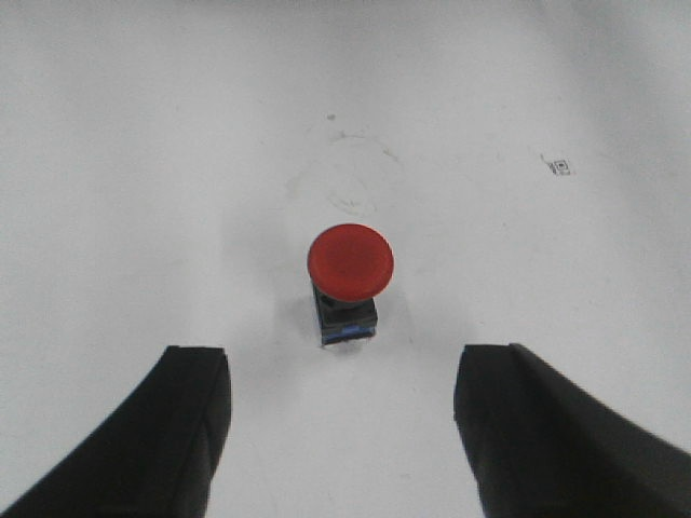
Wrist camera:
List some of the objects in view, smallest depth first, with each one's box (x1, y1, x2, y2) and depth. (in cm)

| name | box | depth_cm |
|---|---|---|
| red ball | [308, 223, 394, 302] | 23.4 |
| black block | [313, 285, 378, 344] | 27.0 |

